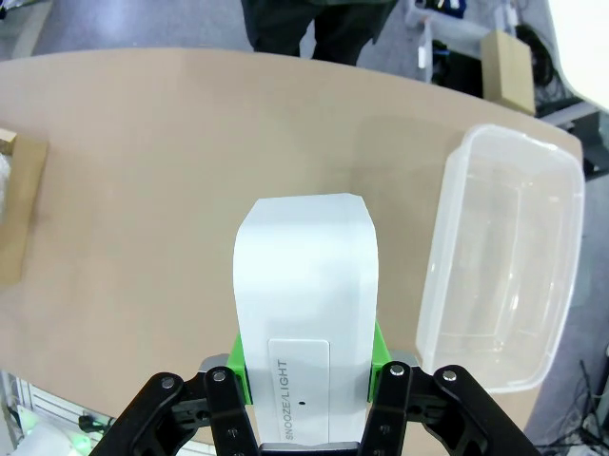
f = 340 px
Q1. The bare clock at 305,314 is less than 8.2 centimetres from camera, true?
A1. No

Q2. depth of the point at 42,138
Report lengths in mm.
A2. 438 millimetres

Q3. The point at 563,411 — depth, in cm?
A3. 145.9 centimetres

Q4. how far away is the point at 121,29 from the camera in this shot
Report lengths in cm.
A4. 132.3 centimetres

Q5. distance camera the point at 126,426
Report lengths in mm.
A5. 82 millimetres

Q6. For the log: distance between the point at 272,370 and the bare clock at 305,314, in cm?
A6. 2.6 centimetres

